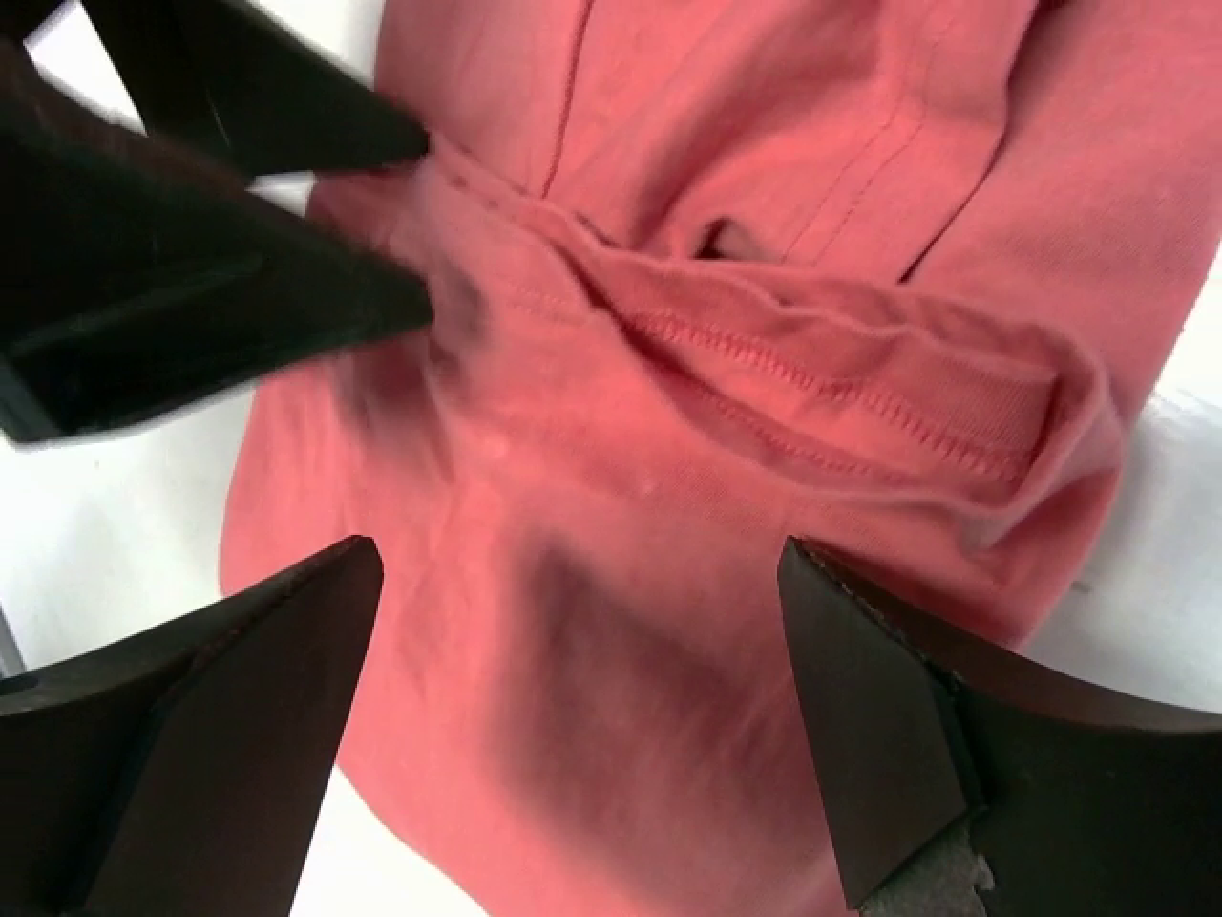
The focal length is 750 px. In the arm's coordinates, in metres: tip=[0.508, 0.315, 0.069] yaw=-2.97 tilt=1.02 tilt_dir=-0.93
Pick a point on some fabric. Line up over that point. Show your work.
Fabric: at (837, 276)
Going straight down, the gripper lands at: (652, 541)
Gap right in the image ≈ 0.043 m
Gap up in the image ≈ 0.054 m
Image right, in the arm's axes = (cos(yaw), sin(yaw)) = (cos(-2.97), sin(-2.97)) = (-0.985, -0.171)
Image up, in the arm's axes = (-sin(yaw), cos(yaw)) = (0.171, -0.985)
Move = gap right × image right + gap up × image up = 0.043 × (-0.985, -0.171) + 0.054 × (0.171, -0.985) = (-0.033, -0.061) m
Target = tip + move = (0.508, 0.315) + (-0.033, -0.061) = (0.475, 0.254) m
Length of the move = √((-0.033)² + (-0.061)²) = 0.069 m
Lined up before moving (within 0.02 m)? 0.069 ≥ 0.02, so no
